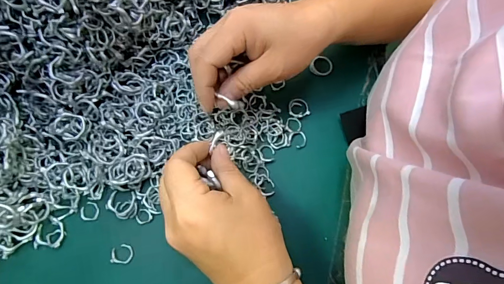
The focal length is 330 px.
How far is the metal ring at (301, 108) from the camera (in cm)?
33.4
